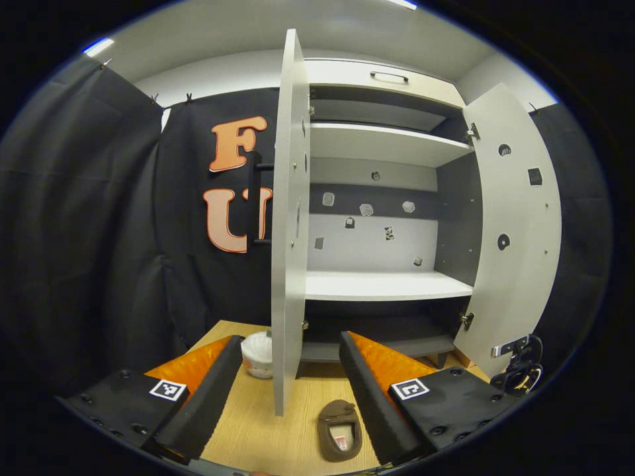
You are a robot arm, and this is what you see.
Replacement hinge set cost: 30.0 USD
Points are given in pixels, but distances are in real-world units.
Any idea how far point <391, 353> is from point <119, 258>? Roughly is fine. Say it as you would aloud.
one hundred one centimetres

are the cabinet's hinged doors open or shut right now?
The hinged doors are open.

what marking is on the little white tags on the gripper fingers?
Black and white square fiducial-style codes

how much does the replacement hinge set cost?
The replacement hinge set costs 30.0 USD.

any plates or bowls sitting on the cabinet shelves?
No, none there

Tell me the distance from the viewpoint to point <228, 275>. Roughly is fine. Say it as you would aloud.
ninety centimetres

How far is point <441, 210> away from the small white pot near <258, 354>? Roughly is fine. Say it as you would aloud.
eighty-one centimetres

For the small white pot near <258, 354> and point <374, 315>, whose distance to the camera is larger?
point <374, 315>

